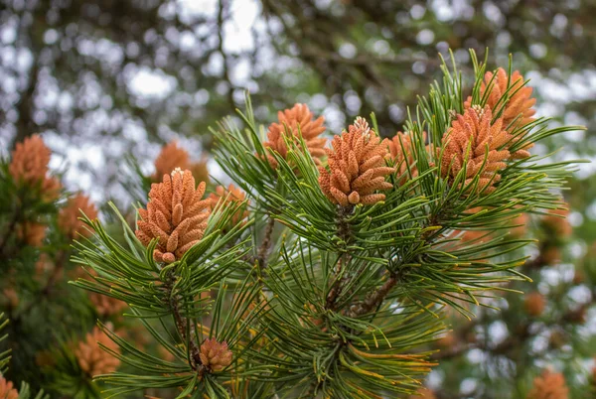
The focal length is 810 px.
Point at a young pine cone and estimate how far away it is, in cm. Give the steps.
Location: (174, 215)
Edges: (159, 261), (188, 171)
Apparent span = sqrt((188 - 159)^2 + (261 - 171)^2) = 95 px
Actual span ≈ 4.4 cm
Distance = focal length * actual span / apparent span = 810 * 4.4 / 95 = 37.5 cm
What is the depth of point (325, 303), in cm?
41.4
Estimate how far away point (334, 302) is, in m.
0.417
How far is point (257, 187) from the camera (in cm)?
44.4
